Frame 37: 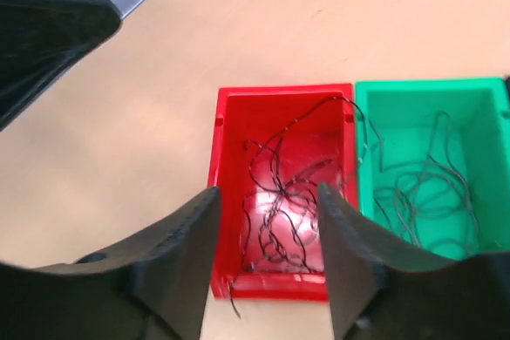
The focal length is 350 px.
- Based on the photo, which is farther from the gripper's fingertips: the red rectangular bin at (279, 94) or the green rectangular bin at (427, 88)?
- the green rectangular bin
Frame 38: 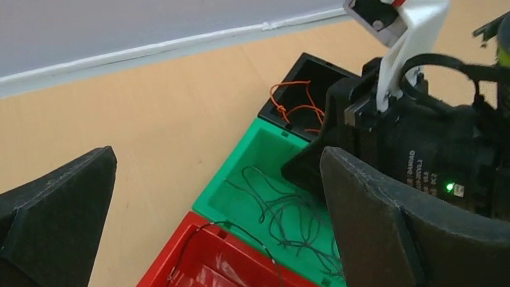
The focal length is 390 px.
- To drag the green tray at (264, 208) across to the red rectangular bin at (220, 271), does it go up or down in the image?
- down
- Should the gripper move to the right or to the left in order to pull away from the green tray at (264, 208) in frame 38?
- left
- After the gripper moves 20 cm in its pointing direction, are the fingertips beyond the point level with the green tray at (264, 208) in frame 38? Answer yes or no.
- yes
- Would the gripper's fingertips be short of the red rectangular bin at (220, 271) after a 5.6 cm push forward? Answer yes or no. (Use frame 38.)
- no
